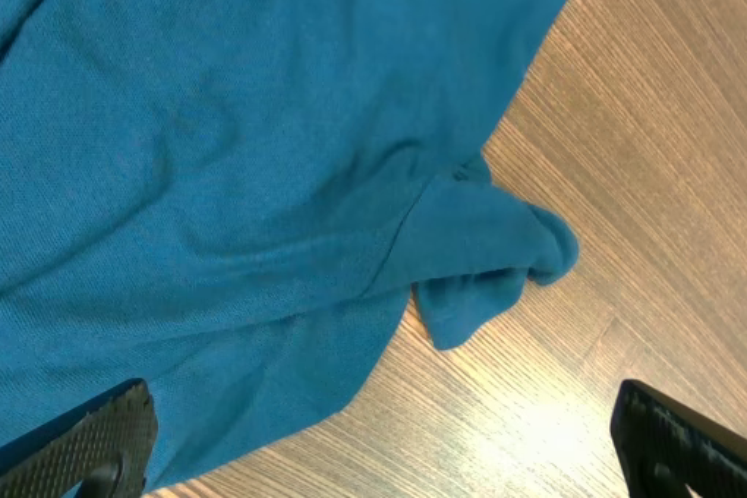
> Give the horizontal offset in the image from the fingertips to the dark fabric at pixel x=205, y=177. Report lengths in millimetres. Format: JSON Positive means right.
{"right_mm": -80}
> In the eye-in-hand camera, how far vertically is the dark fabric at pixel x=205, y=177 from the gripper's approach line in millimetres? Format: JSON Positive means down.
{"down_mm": -3}
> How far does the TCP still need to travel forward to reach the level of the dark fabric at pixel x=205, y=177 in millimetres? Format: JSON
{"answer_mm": 128}
